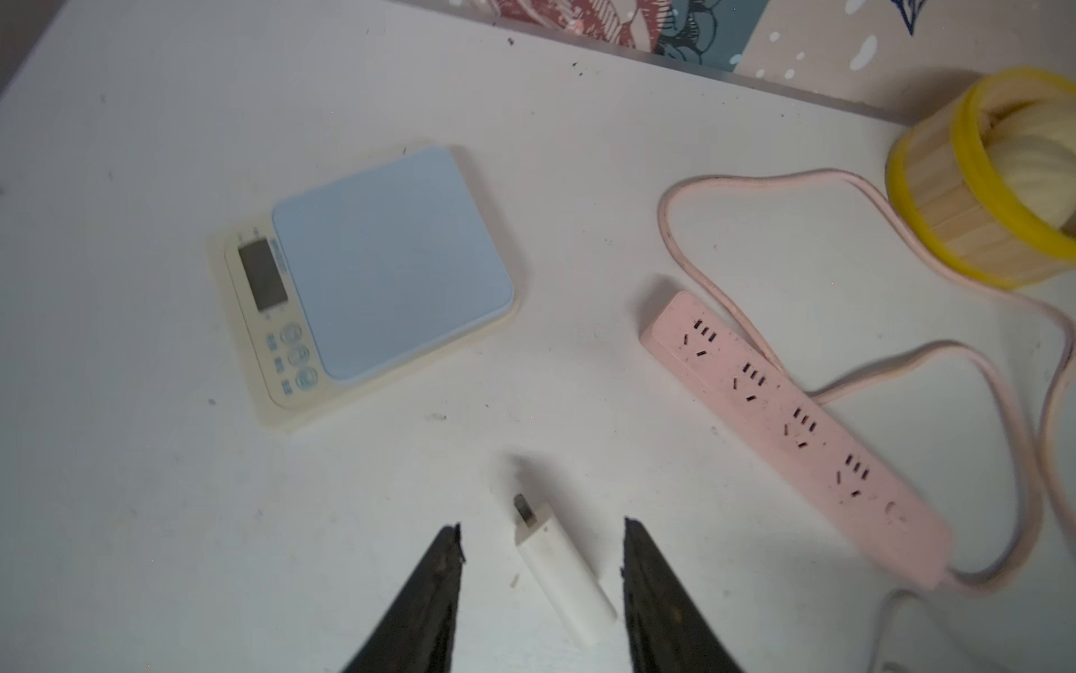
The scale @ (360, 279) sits 244 mm from the camera.
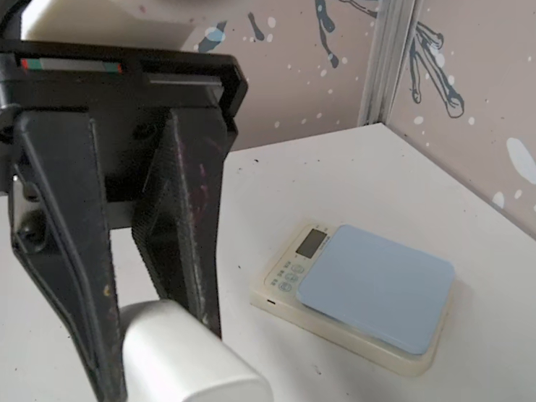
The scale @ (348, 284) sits 470 mm from the camera.
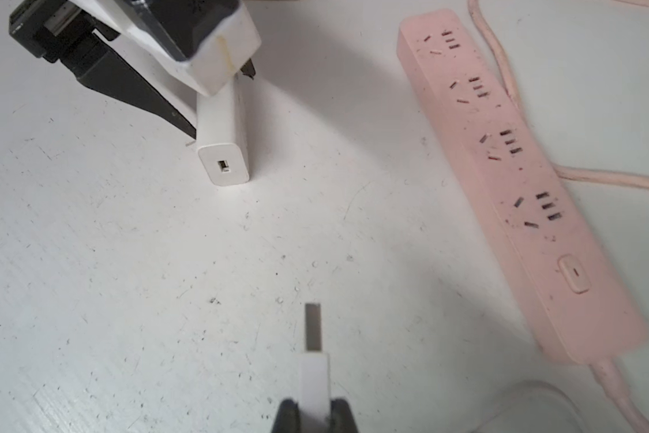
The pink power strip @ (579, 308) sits 196 mm from the camera.
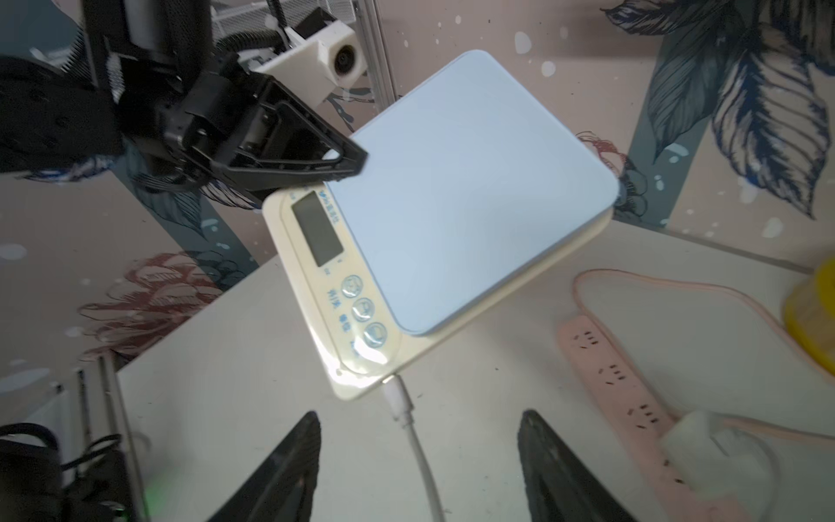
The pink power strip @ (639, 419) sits 282 mm from the camera.
